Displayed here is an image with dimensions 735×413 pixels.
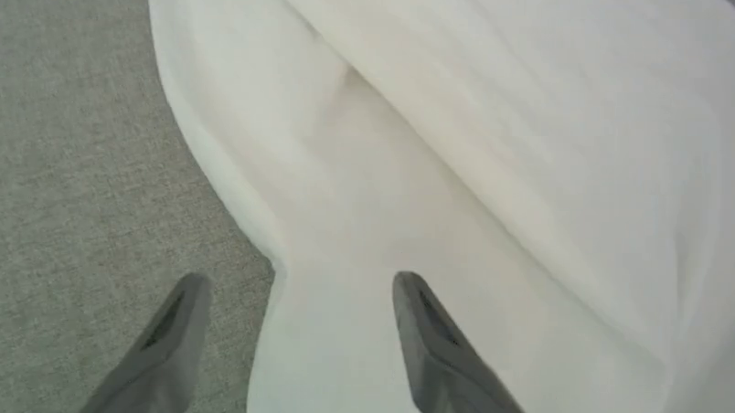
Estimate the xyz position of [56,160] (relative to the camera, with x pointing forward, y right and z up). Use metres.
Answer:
(0.142, -0.106, 0.016)

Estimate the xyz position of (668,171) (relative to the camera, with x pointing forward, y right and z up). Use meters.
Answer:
(0.193, 0.121, 0.014)

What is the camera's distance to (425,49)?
175 millimetres

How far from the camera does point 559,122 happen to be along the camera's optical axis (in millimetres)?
185

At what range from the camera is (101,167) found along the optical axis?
5.67 inches

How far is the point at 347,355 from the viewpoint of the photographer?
14.5 centimetres

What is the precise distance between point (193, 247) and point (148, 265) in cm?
1.5

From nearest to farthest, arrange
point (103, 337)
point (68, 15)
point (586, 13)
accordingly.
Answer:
point (103, 337)
point (68, 15)
point (586, 13)

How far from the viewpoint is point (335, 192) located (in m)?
0.15

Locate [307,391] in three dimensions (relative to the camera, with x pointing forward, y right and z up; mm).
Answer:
(139, -19, -58)

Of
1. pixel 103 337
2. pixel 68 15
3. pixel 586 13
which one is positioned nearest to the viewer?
pixel 103 337

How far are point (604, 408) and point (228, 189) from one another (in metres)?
0.15

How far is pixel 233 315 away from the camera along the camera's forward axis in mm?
139

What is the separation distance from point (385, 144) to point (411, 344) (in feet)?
0.30

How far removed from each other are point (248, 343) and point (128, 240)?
0.05m

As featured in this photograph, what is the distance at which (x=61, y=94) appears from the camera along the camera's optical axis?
150 mm

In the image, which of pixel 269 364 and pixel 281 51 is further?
pixel 281 51

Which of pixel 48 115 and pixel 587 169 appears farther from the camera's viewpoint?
pixel 587 169

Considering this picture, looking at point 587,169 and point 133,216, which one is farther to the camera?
point 587,169

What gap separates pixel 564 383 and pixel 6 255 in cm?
18.9

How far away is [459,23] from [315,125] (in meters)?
0.07

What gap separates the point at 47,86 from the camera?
0.15m

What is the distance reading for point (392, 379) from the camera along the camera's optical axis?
14.7 centimetres
